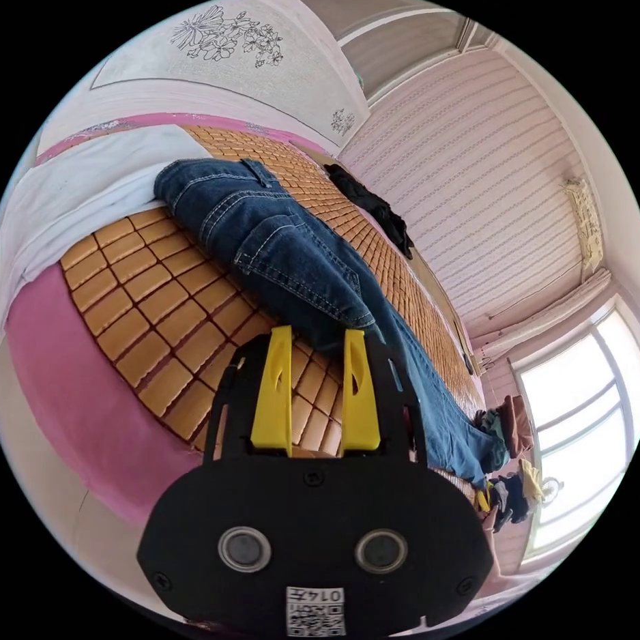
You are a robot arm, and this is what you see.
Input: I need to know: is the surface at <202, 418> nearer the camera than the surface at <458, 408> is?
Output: yes
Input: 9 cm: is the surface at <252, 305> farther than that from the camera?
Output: yes
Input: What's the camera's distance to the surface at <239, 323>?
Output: approximately 18.2 cm
